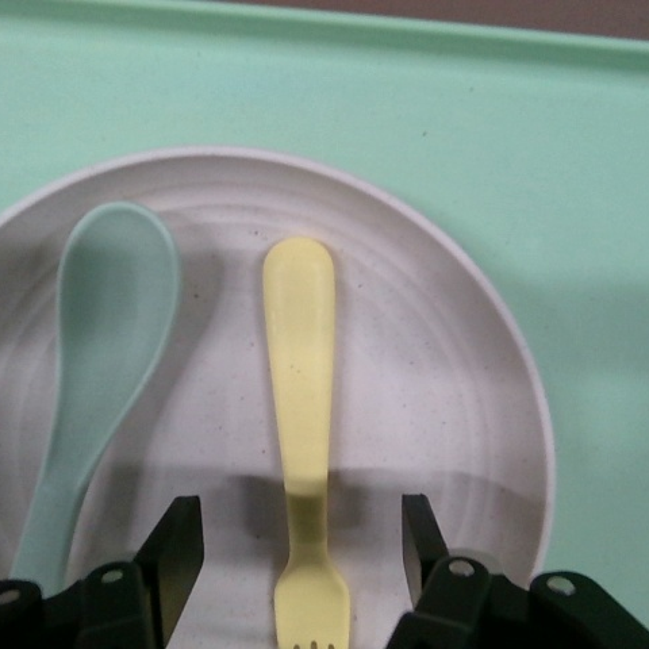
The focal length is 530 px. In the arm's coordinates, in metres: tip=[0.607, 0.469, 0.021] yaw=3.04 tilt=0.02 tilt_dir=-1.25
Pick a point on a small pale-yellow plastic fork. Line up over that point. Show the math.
Small pale-yellow plastic fork: at (313, 601)
Where the gripper would land: (301, 517)
Offset right in the image ~ 0.003 m
Offset up in the image ~ -0.029 m
Image right, in the arm's axes = (cos(yaw), sin(yaw)) = (cos(3.04), sin(3.04)) = (-0.995, 0.101)
Image up, in the arm's axes = (-sin(yaw), cos(yaw)) = (-0.101, -0.995)
Move = offset right * image right + offset up * image up = 0.003 * (-0.995, 0.101) + (-0.029) * (-0.101, -0.995) = (0.000, 0.029) m
New position = tip + move = (0.607, 0.469) + (0.000, 0.029) = (0.607, 0.498) m
Distance to move = sqrt(0.000**2 + 0.029**2) = 0.029 m
Lined up before the move (within 0.02 m)? 0.029 >= 0.02, so no
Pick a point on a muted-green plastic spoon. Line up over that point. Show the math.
Muted-green plastic spoon: at (118, 294)
Where the gripper would land: (301, 517)
Offset right in the image ~ -0.055 m
Offset up in the image ~ 0.071 m
Image right, in the arm's axes = (cos(yaw), sin(yaw)) = (cos(3.04), sin(3.04)) = (-0.995, 0.101)
Image up, in the arm's axes = (-sin(yaw), cos(yaw)) = (-0.101, -0.995)
Move = offset right * image right + offset up * image up = -0.055 * (-0.995, 0.101) + 0.071 * (-0.101, -0.995) = (0.048, -0.076) m
New position = tip + move = (0.607, 0.469) + (0.048, -0.076) = (0.655, 0.393) m
Distance to move = sqrt(0.048**2 + (-0.076)**2) = 0.090 m
Lined up before the move (within 0.02 m)? 0.090 >= 0.02, so no
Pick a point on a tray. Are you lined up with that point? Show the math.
Tray: at (592, 168)
Where the gripper would land: (301, 517)
Offset right in the image ~ 0.095 m
Offset up in the image ~ 0.109 m
Image right, in the arm's axes = (cos(yaw), sin(yaw)) = (cos(3.04), sin(3.04)) = (-0.995, 0.101)
Image up, in the arm's axes = (-sin(yaw), cos(yaw)) = (-0.101, -0.995)
Move = offset right * image right + offset up * image up = 0.095 * (-0.995, 0.101) + 0.109 * (-0.101, -0.995) = (-0.106, -0.099) m
New position = tip + move = (0.607, 0.469) + (-0.106, -0.099) = (0.501, 0.370) m
Distance to move = sqrt((-0.106)**2 + (-0.099)**2) = 0.145 m
Lined up (within 0.02 m)? 0.145 >= 0.02, so no
